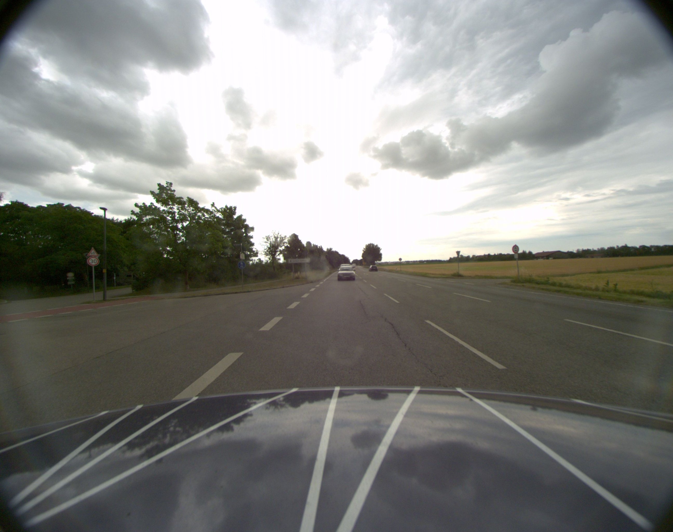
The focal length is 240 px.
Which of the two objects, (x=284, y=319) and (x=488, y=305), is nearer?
(x=284, y=319)

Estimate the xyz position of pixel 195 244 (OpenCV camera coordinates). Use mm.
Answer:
(-13624, -2348, 22563)

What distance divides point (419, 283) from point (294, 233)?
4071cm

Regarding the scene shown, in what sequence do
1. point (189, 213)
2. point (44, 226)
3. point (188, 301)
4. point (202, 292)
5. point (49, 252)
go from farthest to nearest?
point (49, 252) > point (44, 226) > point (189, 213) > point (202, 292) > point (188, 301)

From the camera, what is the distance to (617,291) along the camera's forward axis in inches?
469

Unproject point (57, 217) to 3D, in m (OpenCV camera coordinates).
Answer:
(-36.90, -6.78, 31.11)

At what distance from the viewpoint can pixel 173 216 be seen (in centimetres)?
2190

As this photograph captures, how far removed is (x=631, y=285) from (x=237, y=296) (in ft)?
77.1

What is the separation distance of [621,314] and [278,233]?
1591 inches

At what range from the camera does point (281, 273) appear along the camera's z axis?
4309 centimetres

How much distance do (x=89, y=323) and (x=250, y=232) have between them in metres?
24.3

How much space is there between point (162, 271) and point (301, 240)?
34.6m

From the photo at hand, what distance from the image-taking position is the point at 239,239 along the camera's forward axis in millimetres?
30036

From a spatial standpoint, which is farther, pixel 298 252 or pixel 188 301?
pixel 298 252

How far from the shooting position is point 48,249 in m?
31.9

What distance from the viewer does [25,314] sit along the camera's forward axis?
38.4 feet

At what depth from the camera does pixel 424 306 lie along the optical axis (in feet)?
29.8

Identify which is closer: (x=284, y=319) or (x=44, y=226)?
(x=284, y=319)

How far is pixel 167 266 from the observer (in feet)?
78.4

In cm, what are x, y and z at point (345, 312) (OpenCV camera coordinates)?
(26, 152, 816)

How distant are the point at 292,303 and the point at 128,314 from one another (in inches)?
271

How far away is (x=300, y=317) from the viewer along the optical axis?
7.74 m

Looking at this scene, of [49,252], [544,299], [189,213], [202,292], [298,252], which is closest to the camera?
[544,299]
